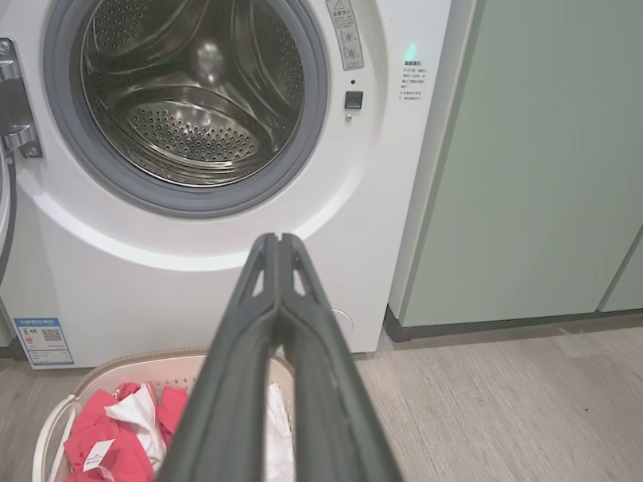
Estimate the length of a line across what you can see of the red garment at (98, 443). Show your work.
Real span ≈ 8.7 cm
Edges: (65, 443), (140, 443)
Span in the image = 140 - 65 = 75 px
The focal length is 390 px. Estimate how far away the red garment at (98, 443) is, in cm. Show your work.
Depth = focal length · real span / span in the image = 390 · 8.7 / 75 = 45.2 cm
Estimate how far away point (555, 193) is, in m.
0.602
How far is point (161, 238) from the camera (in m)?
0.572
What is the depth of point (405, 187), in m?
0.553
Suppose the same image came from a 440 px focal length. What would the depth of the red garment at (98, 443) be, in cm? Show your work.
Depth = focal length · real span / span in the image = 440 · 8.7 / 75 = 51.0 cm
